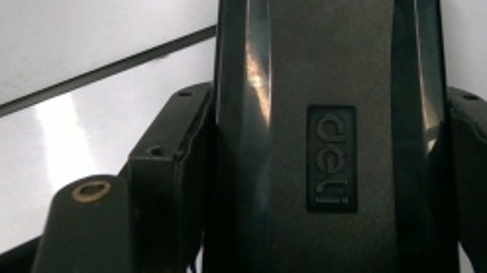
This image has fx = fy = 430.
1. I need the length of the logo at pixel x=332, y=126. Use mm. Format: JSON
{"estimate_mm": 19}
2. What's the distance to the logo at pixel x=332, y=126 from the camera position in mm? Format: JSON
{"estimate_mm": 79}
